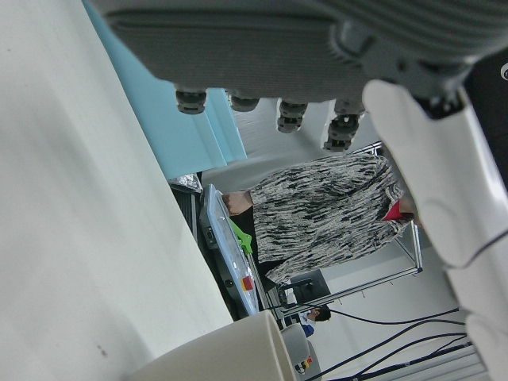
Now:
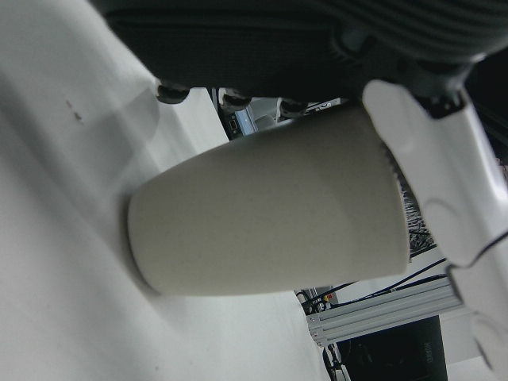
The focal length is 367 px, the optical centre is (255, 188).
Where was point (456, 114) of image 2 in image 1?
on the gripper
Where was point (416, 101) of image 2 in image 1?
on the gripper
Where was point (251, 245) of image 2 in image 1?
out of view
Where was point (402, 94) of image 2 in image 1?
on the gripper
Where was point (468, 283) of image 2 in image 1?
on the gripper
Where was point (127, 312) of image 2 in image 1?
out of view
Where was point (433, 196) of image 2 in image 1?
on the gripper
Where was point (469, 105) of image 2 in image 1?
on the gripper
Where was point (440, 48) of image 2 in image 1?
on the gripper
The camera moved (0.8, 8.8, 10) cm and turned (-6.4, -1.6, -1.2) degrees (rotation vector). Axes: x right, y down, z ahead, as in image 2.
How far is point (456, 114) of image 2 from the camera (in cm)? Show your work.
Match in image 1: it moves with the camera, so can't triangulate
Estimated depth ≈ 6.8 cm
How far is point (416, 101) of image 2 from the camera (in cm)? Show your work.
Match in image 1: it moves with the camera, so can't triangulate
Estimated depth ≈ 7.0 cm
